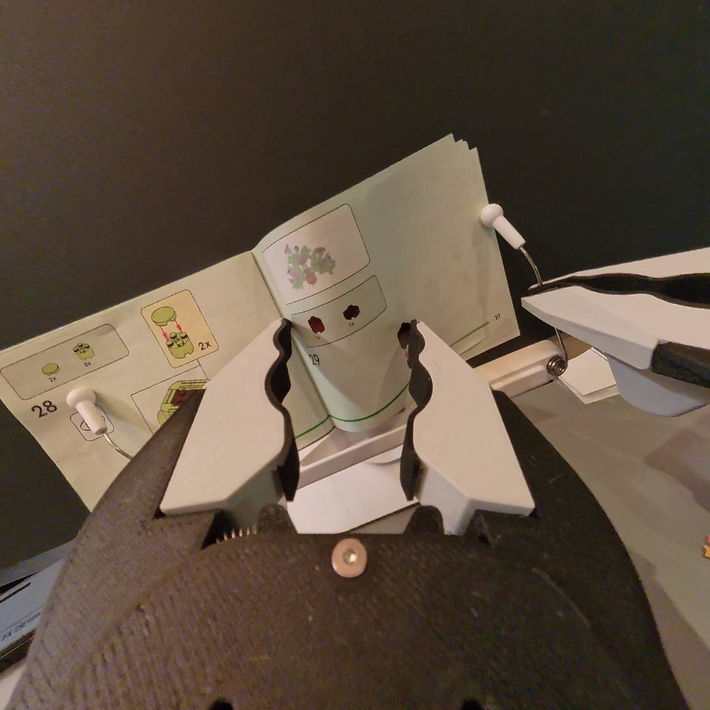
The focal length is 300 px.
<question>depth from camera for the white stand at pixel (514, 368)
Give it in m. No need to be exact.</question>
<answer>The depth is 0.17 m.</answer>
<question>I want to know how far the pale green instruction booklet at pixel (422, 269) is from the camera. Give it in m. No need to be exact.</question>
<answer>It's about 0.15 m away.</answer>
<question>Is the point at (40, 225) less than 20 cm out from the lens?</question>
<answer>yes</answer>
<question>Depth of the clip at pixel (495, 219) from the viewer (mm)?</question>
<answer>About 149 mm from the camera.</answer>
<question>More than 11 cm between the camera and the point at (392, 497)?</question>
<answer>yes</answer>
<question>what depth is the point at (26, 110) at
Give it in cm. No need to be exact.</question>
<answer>Approximately 11 cm.</answer>
